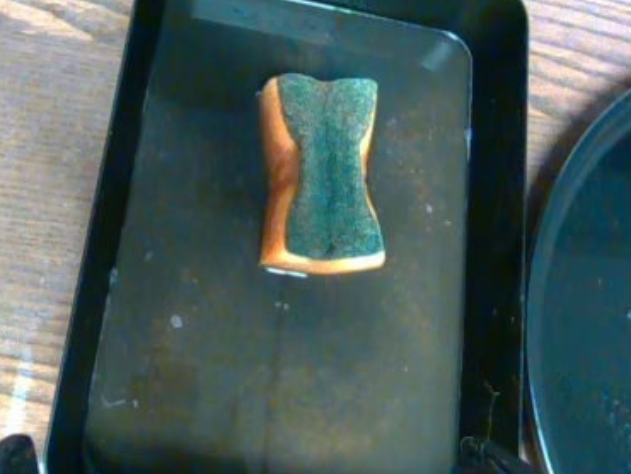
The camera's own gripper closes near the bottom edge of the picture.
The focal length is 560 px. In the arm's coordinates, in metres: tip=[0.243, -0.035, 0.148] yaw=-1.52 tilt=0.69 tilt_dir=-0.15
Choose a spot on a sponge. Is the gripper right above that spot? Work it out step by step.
Sponge: pixel (321, 227)
Going straight down, the gripper lands at: (188, 423)
Offset right in the image ≈ 0.053 m
Offset up in the image ≈ 0.084 m
Image right, in the arm's axes = (cos(yaw), sin(yaw)) = (cos(-1.52), sin(-1.52)) = (0.051, -0.999)
Image up, in the arm's axes = (-sin(yaw), cos(yaw)) = (0.999, 0.051)
Move = offset right · image right + offset up · image up = 0.053 · (0.051, -0.999) + 0.084 · (0.999, 0.051) = (0.087, -0.049) m
Goal = tip + move = (0.243, -0.035) + (0.087, -0.049) = (0.330, -0.084) m
Distance to move = √(0.087² + (-0.049)²) = 0.100 m
Lined up (within 0.02 m)? 0.100 ≥ 0.02, so no
